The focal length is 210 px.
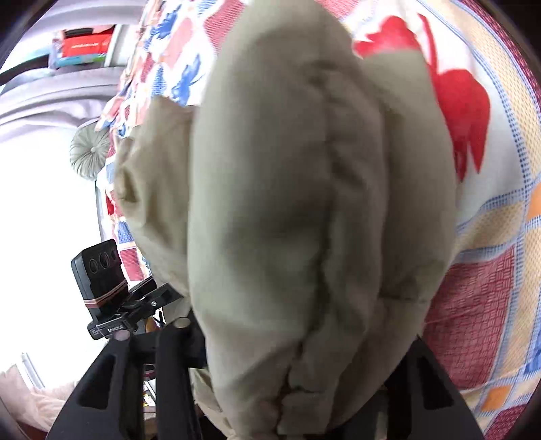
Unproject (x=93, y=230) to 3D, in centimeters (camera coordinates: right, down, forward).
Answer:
(-99.2, -0.3, 89.9)

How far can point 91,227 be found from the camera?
896mm

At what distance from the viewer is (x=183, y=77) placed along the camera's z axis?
0.957 feet

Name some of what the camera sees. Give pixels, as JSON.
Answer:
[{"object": "round grey cushion", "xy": [90, 152]}]

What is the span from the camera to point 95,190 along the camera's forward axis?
916 millimetres

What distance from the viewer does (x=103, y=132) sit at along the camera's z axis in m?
0.796

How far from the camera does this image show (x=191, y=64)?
0.864 ft

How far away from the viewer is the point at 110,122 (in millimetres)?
716

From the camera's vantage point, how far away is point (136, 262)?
29.09 inches

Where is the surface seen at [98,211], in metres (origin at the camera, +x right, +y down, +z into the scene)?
(-0.977, -0.118, 0.927)

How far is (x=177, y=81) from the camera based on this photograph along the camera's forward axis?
31.4cm
